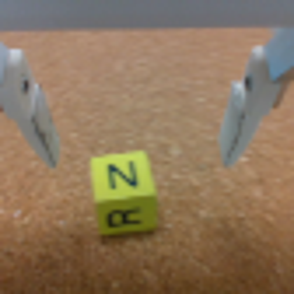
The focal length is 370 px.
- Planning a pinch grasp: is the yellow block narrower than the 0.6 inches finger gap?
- Nope.
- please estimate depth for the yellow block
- 8.1 inches.
